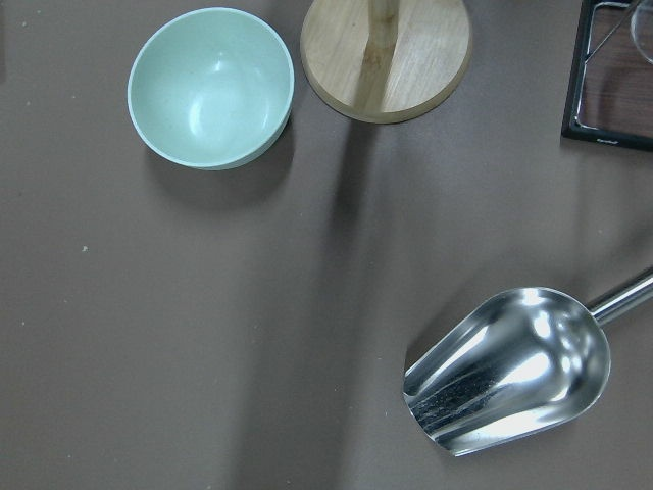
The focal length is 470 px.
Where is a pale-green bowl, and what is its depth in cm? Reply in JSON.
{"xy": [211, 82], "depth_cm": 42.1}
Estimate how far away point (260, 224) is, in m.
0.407
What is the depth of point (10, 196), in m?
0.435
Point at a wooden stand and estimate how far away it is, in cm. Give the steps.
Location: (382, 60)
Edges: (303, 61), (467, 61)
Size in the image = 467 − 303 = 164 px
Actual size ≈ 14.1 cm
Distance from the camera = focal length × actual size / size in the image = 470 × 14.1 / 164 = 40.4 cm
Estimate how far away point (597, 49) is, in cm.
38.9
